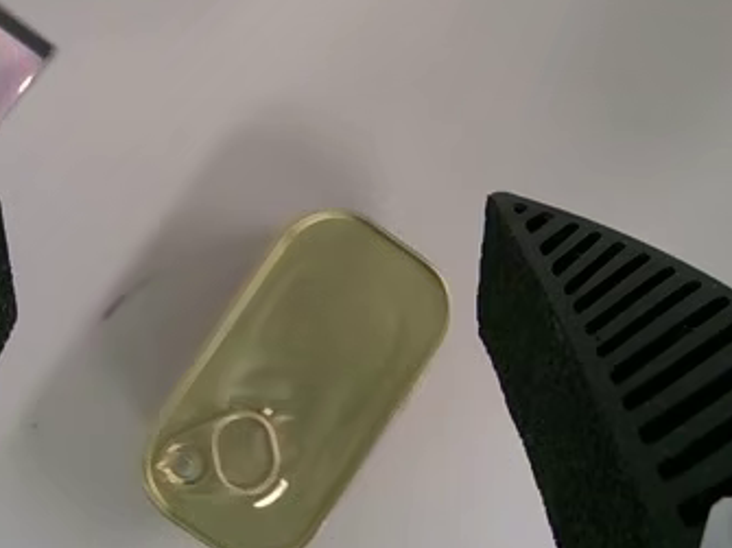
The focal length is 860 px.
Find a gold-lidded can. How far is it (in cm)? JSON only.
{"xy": [355, 335], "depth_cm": 25.8}
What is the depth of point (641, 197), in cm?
30.4
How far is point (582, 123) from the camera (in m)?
0.304
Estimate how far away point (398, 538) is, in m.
0.289
